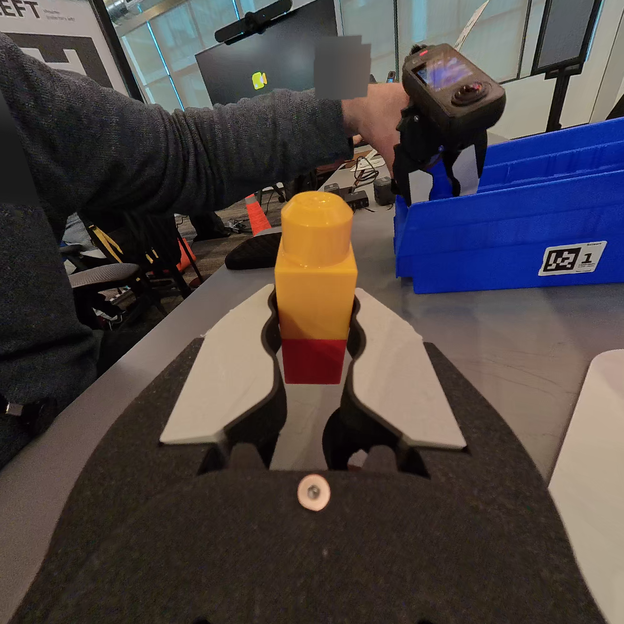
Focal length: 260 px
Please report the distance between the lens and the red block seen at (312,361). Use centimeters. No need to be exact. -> The red block seen at (312,361) sits 13 centimeters from the camera.
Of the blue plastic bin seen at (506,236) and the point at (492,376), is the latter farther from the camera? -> no
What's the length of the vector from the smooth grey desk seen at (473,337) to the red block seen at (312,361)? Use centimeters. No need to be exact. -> A string stretched from the smooth grey desk seen at (473,337) to the red block seen at (312,361) would measure 17 centimeters.
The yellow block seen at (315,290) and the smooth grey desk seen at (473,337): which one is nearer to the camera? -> Of the yellow block seen at (315,290) and the smooth grey desk seen at (473,337), the lower depth value goes to the yellow block.
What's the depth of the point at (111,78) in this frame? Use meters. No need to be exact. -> The distance from the camera to the point at (111,78) is 0.55 meters.
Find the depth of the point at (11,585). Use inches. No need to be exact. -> The z-distance from the camera to the point at (11,585) is 6 inches.
